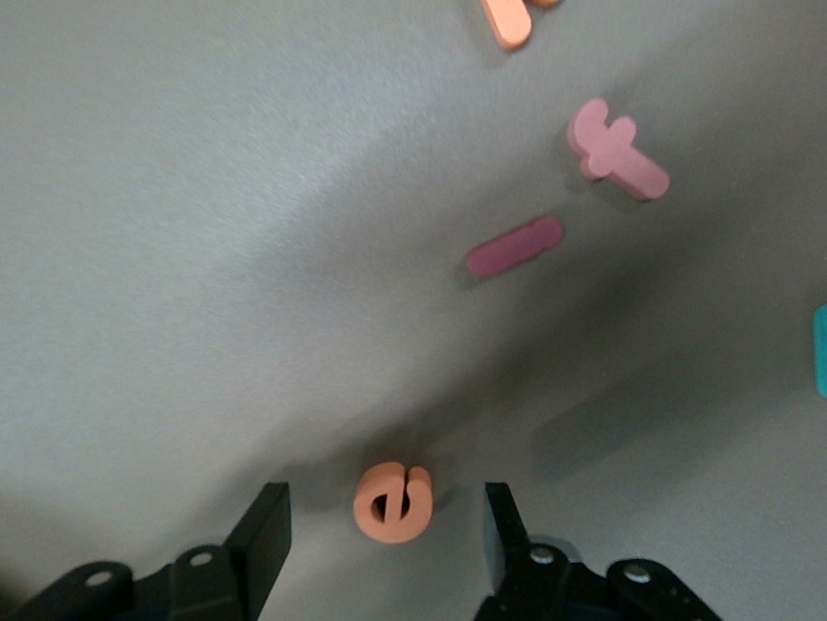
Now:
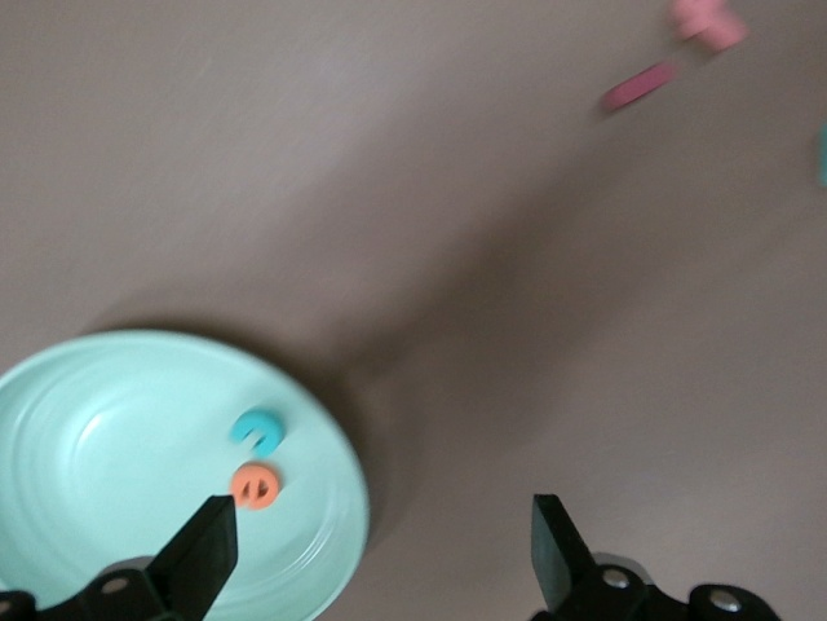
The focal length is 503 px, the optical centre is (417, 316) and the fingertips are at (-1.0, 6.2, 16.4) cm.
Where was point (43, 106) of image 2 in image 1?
out of view
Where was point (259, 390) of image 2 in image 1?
out of view
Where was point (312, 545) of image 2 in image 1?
out of view
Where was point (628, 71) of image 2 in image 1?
[500, 223]
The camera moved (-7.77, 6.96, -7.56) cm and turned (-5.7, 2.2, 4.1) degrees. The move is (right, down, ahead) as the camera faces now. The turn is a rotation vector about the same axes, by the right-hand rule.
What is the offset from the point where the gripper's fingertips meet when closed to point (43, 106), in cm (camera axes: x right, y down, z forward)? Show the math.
Same point in image 1: out of view, so can't triangulate
Depth ~ 21.2 cm
Right of the camera ~ -16.0 cm
Down from the camera ~ -8.9 cm
Offset = (right, down, depth) - fingertips = (-16.0, -8.9, 21.2) - (-1.0, 6.2, 16.4) = (-15.0, -15.1, 4.8) cm
Would the fingertips close on that exact spot? no
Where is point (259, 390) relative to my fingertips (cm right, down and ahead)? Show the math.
Same point in image 1: out of view, so can't triangulate
Depth ~ 25.0 cm
Right of the camera = (x - centre x) * depth / focal length = (259 - 417) * 25.0 / 503 = -7.9 cm
Down from the camera = (y - centre y) * depth / focal length = (390 - 316) * 25.0 / 503 = 3.7 cm
Offset = (right, down, depth) - fingertips = (-7.9, 3.7, 25.0) - (-1.0, 6.2, 16.4) = (-6.9, -2.5, 8.6) cm
Would the fingertips close on that exact spot? no
